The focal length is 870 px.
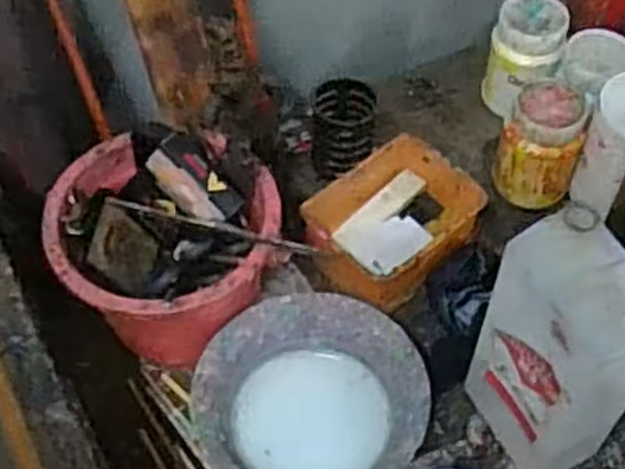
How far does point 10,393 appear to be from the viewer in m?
0.489

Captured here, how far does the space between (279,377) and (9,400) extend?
205 millimetres

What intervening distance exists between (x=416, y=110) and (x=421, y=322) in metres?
0.250

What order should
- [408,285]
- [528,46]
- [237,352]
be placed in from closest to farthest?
[237,352] → [408,285] → [528,46]

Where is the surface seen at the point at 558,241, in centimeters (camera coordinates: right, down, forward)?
(13.7, 0.4, 47.7)

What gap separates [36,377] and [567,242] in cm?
30.5

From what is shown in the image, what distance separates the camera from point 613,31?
748 millimetres

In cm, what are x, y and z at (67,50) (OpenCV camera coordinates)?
(-18.1, -13.6, 67.5)

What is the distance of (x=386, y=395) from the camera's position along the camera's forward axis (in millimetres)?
637

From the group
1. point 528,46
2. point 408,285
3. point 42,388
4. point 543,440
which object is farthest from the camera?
point 528,46

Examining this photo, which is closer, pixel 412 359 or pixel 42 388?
pixel 42 388

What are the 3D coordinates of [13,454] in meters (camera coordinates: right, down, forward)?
(-0.160, 0.118, 0.474)

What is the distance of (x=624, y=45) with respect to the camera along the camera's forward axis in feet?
2.420

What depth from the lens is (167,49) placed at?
701mm

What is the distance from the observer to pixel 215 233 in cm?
58.1

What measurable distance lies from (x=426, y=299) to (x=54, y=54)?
332 mm

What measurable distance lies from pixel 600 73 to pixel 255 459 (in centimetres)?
41.7

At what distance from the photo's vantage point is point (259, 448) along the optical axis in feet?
1.997

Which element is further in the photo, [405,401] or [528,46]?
[528,46]

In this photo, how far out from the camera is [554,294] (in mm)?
478

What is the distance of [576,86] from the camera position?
0.719 m

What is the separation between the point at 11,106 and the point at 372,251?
29.1 centimetres

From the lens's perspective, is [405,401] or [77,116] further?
[77,116]
